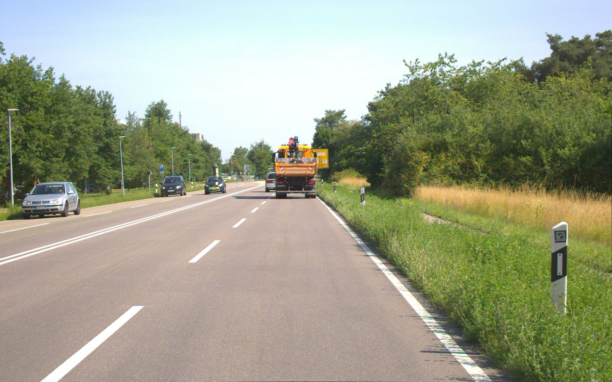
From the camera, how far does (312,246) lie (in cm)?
2226

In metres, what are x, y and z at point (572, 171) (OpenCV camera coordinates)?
(12.90, -0.73, 52.51)

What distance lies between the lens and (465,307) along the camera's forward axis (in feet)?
36.5

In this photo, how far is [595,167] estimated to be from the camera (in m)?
52.3

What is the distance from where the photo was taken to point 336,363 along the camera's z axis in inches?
346

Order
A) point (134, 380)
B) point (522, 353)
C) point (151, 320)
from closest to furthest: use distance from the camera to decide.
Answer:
point (522, 353)
point (134, 380)
point (151, 320)

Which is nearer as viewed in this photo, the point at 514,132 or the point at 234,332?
the point at 234,332

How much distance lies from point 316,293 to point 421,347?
166 inches

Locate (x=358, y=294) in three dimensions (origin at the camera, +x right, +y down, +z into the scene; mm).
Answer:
(680, 1343, 13703)

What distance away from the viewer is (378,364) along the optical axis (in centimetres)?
884

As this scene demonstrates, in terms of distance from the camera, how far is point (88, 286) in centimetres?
1455

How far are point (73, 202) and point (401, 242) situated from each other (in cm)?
2721

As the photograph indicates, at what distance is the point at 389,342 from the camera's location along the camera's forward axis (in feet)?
32.5

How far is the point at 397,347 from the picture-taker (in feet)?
31.5

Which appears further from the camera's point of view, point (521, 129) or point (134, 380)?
point (521, 129)

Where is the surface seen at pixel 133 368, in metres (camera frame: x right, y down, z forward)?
(-1.34, 1.41, 8.55)

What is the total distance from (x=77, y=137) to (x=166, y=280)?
212 feet

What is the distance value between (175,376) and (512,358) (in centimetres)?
256

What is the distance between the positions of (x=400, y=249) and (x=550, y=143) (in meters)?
36.9

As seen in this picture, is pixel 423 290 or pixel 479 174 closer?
pixel 423 290

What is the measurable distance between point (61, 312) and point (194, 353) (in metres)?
3.12

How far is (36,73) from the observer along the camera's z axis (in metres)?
77.0

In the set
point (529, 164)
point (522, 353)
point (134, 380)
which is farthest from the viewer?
point (529, 164)
